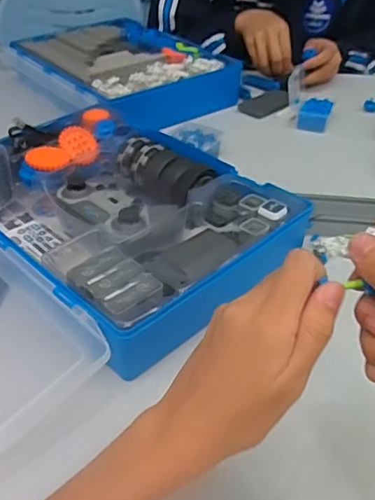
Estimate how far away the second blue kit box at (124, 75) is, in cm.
88.0
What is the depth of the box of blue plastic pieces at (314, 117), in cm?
79.0
